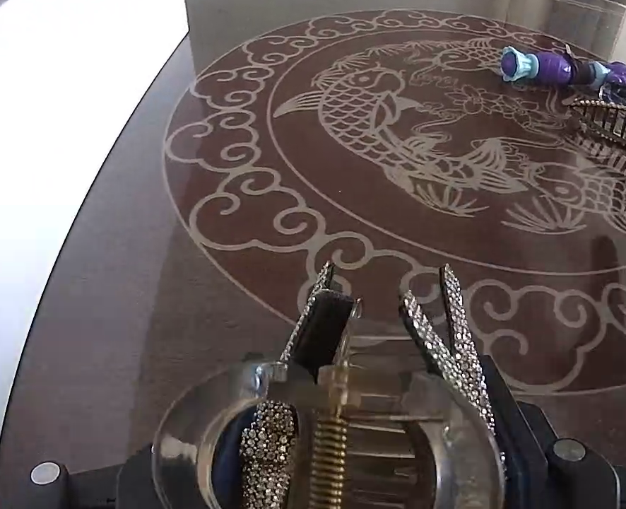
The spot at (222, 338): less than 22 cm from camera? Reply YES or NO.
YES
